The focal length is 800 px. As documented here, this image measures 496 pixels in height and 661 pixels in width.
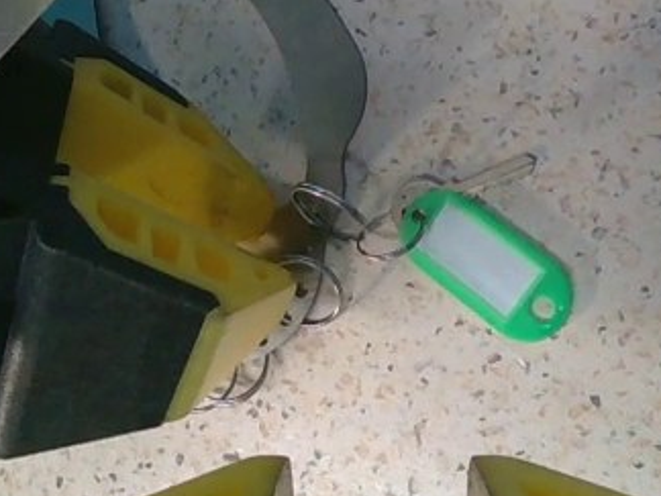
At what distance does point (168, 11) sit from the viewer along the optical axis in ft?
0.826

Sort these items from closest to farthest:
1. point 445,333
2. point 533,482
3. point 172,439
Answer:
point 533,482 → point 445,333 → point 172,439

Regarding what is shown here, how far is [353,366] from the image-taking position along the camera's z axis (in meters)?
0.217

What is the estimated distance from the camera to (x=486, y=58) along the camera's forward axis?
205 millimetres

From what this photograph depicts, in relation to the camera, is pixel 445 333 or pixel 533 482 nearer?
pixel 533 482

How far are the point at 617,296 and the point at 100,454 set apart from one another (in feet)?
0.528

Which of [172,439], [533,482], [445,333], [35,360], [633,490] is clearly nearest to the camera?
[533,482]

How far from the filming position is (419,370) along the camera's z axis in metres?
0.209

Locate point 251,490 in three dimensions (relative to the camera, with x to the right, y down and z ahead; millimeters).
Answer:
(-8, 24, 82)

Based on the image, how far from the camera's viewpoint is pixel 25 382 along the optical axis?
155 mm

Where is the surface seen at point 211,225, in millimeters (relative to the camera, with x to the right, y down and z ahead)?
(-31, -6, 212)

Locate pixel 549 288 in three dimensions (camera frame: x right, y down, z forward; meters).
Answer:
(0.053, 0.010, 0.193)

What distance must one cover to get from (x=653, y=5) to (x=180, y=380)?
140 mm

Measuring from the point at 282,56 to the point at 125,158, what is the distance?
0.064 meters

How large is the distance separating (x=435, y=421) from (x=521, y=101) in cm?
8.5

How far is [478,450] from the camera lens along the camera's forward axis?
20.1cm

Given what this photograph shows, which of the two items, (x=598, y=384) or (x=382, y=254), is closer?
(x=598, y=384)

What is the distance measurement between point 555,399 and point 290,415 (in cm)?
7.3

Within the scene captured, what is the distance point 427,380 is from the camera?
0.207m

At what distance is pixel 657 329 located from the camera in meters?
0.183

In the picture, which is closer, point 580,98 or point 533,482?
point 533,482

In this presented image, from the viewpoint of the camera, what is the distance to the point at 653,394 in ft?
0.600
